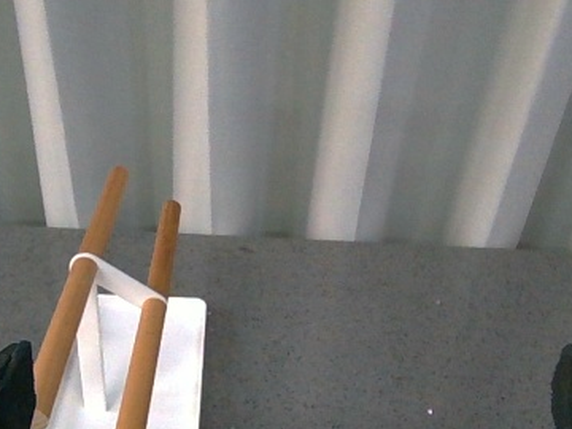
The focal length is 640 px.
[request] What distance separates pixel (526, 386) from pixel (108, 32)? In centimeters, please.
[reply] about 48 cm
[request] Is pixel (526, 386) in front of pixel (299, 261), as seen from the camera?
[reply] yes
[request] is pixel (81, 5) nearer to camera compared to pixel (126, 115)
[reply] yes
